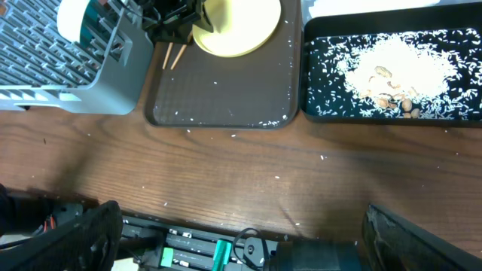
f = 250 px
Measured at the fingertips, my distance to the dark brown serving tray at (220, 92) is 383 mm.
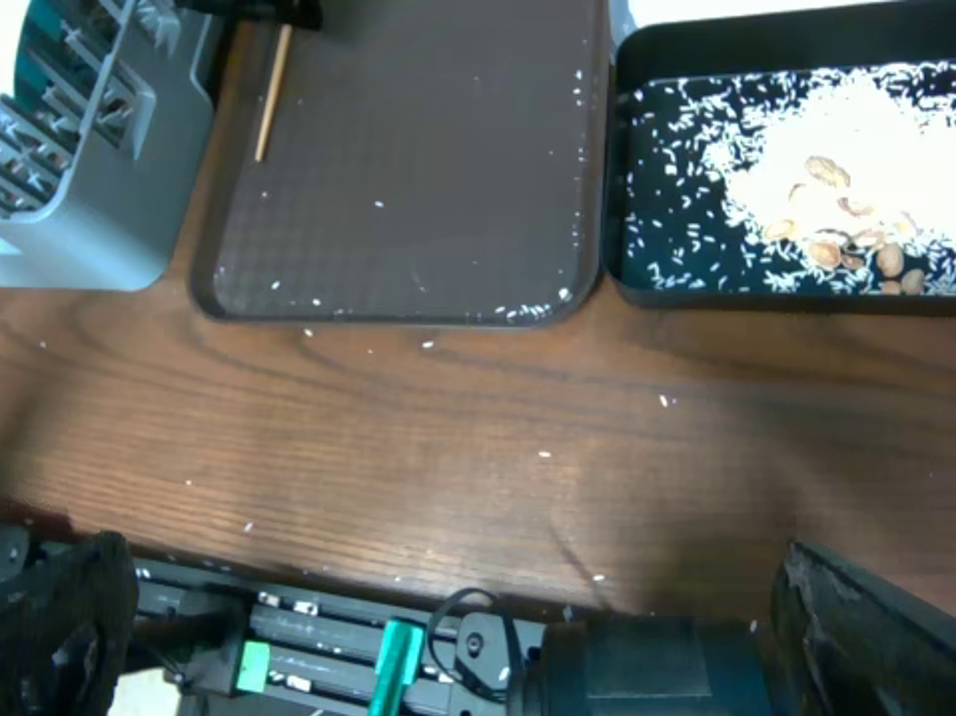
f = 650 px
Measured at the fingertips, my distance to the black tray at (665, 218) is 355 mm.
